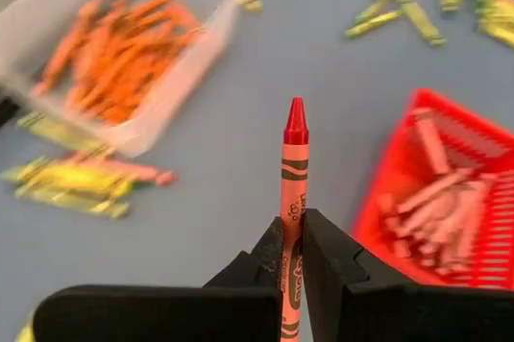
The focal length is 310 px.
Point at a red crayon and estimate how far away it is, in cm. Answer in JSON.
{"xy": [296, 148], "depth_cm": 9.1}
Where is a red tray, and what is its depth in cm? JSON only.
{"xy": [485, 149], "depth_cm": 27.2}
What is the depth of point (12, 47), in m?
0.23
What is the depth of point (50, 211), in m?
0.24
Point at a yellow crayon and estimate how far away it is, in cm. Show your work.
Location: (48, 194)
Opposite edges: (18, 189), (126, 212)
Size in pixels = √((126 - 18)² + (212 - 189)²) = 110 px
Actual size ≈ 8.5 cm
Distance = focal length · actual size / size in pixels = 310 · 8.5 / 110 = 24.0 cm
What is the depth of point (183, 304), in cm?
3.4
